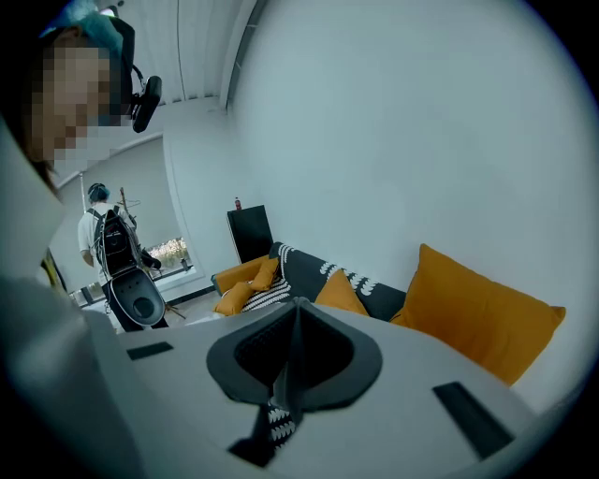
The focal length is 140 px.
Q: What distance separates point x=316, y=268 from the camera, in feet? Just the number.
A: 2.5
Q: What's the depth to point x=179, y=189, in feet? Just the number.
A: 5.0
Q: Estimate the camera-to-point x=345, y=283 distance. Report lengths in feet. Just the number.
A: 1.8
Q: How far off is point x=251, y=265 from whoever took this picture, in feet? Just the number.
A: 4.2
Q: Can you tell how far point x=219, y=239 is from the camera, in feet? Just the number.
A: 6.0
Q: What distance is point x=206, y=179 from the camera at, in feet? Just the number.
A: 5.4
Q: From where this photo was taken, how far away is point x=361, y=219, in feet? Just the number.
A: 1.6
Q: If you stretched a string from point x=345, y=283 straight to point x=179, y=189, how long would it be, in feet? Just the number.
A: 7.3
